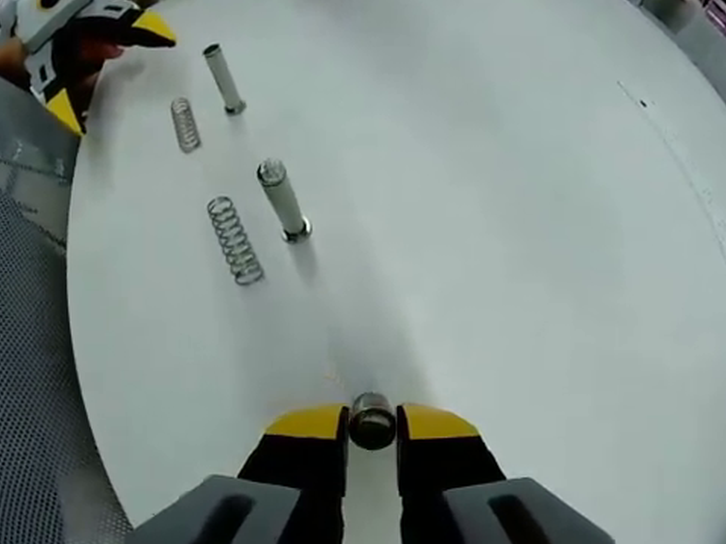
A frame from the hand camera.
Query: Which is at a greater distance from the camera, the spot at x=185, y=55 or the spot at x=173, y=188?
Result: The spot at x=185, y=55
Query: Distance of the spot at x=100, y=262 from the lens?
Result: 16.5 cm
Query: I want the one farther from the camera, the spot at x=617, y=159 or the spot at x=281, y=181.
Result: The spot at x=617, y=159
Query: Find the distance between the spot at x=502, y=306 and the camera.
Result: 15.7 cm
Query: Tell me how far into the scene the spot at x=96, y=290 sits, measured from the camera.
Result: 15.9 cm
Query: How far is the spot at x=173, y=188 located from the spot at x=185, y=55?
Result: 18.1 cm
